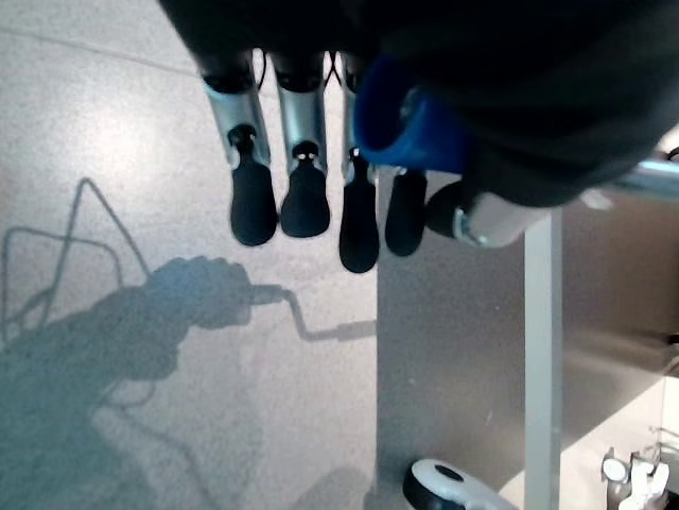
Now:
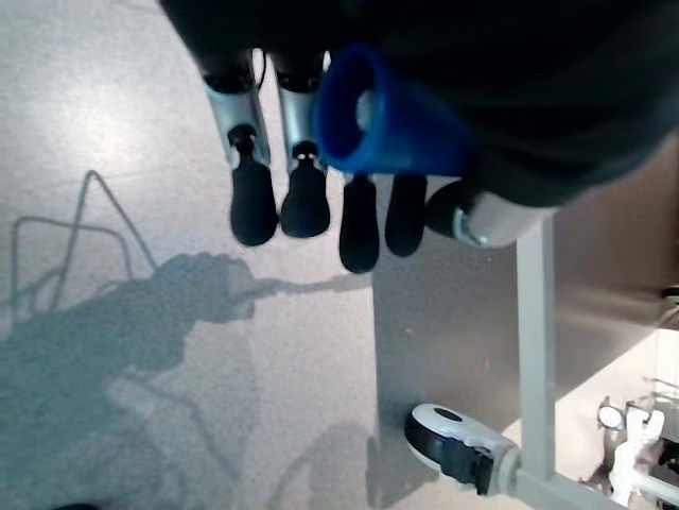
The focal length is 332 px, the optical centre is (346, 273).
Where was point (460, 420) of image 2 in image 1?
[461, 479]
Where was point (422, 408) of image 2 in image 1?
[422, 464]
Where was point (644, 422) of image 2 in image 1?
[649, 475]
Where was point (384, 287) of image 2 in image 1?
[388, 335]
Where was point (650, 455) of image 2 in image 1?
[654, 508]
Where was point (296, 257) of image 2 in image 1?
[302, 306]
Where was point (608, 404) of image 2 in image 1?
[612, 455]
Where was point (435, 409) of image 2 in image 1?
[436, 466]
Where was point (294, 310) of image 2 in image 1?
[297, 360]
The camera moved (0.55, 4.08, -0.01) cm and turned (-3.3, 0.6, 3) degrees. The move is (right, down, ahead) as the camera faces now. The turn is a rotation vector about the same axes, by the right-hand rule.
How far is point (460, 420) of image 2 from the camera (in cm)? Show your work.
Same point in image 1: (461, 479)
Lens distortion: small
With the camera's turn undone = (461, 479) rotated by (3.3, -0.6, -3) degrees = (463, 447)
Disparity in y = 447 - 420 = 27 px
Pixels from centre = 447 - 273 = 174 px
Depth = (focal length · move down - pixels from centre · move ahead) / disparity = (332 · 4.08 - 174 · (-0.01)) / 27 = (1354.56 - (-1.74)) / 27 = 1356.3 / 27 = 50.2 cm
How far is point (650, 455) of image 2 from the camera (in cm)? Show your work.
Same point in image 1: (654, 508)
Lens distortion: too large to triangulate
Depth by eye ≈ 132.4 cm
